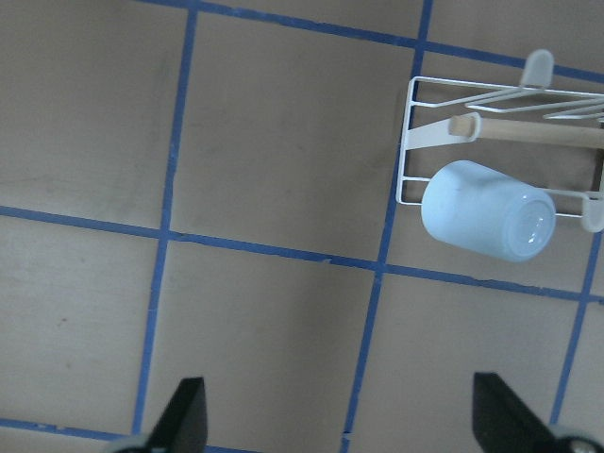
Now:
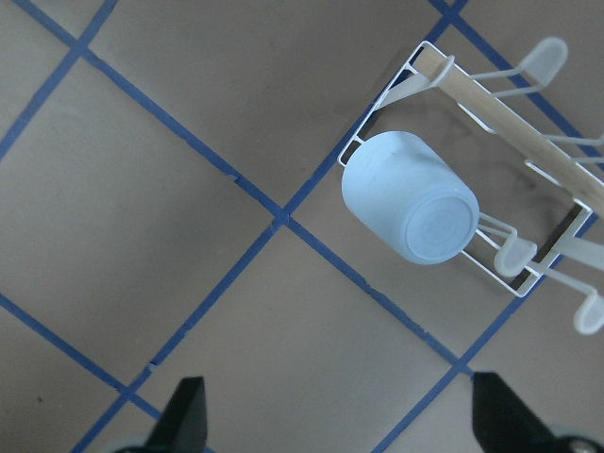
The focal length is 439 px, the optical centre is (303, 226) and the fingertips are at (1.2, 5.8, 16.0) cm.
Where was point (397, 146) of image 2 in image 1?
[456, 181]
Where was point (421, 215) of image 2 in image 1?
[512, 227]
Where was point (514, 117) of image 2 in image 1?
[545, 126]
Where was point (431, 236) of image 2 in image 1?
[526, 236]
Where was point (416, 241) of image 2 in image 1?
[517, 246]
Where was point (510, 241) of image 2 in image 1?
[585, 206]
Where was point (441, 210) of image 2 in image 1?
[524, 215]
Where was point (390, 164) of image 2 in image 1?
[462, 199]
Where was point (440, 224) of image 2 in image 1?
[528, 224]
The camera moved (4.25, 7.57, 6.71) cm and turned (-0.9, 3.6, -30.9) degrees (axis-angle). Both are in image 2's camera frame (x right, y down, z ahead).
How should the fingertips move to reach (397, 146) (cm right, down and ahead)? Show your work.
Same point in image 1: (456, 181)
Lens distortion: small
With the camera's turn undone = (456, 181) rotated by (0.9, -3.6, 30.9) degrees = (430, 251)
Parallax in y = 251 - 146 = 105 px
Pixels from centre = 251 - 226 = 25 px
Depth = (focal length · move down - pixels from centre · move ahead) / parallax = (439 · 7.57 - 25 · 6.71) / 105 = (3323.23 - 167.75) / 105 = 3155.48 / 105 = 30.1 cm
Right of the camera = (x - centre x) · depth / focal length = (397 - 303) · 30.1 / 439 = 6.4 cm
Down from the camera = (y - centre y) · depth / focal length = (146 - 226) · 30.1 / 439 = -5.5 cm
From the fingertips = (right, down, depth) - fingertips = (6.4, -5.5, 30.1) - (1.2, 5.8, 16.0) = (5.2, -11.3, 14.1) cm
Is that point where the fingertips would close? no
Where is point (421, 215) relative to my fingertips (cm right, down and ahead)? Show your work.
Same point in image 1: (512, 227)
Lens distortion: small
With the camera's turn undone = (512, 227) rotated by (0.9, -3.6, 30.9) degrees = (453, 318)
Parallax in y = 318 - 215 = 103 px
Pixels from centre = 318 - 226 = 92 px
Depth = (focal length · move down - pixels from centre · move ahead) / parallax = (439 · 7.57 - 92 · 6.71) / 103 = (3323.23 - 617.32) / 103 = 2705.91 / 103 = 26.3 cm
Right of the camera = (x - centre x) · depth / focal length = (421 - 303) · 26.3 / 439 = 7.1 cm
Down from the camera = (y - centre y) · depth / focal length = (215 - 226) · 26.3 / 439 = -0.7 cm
From the fingertips = (right, down, depth) - fingertips = (7.1, -0.7, 26.3) - (1.2, 5.8, 16.0) = (5.9, -6.5, 10.3) cm
Is that point where the fingertips would close? no
